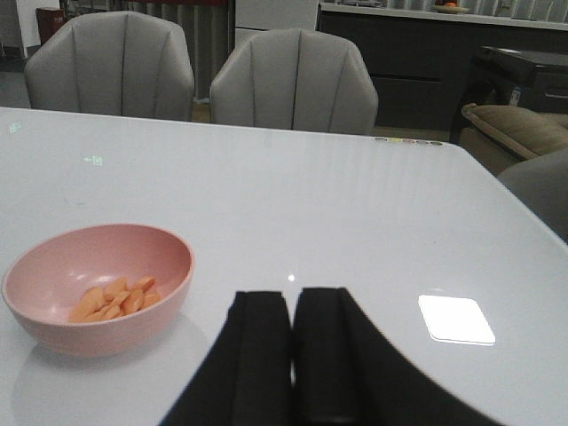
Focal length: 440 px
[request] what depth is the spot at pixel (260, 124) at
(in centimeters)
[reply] Around 133.8 cm.
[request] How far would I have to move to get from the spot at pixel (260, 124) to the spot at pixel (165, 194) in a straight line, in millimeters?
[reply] My estimate is 779 mm.
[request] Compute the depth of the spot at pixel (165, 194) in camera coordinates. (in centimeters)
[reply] Roughly 60.0 cm.
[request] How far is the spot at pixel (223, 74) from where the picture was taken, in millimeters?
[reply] Estimated at 1244 mm.
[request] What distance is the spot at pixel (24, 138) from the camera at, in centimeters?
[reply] Estimated at 75.6 cm.
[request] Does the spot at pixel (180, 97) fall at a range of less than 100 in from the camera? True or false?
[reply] True
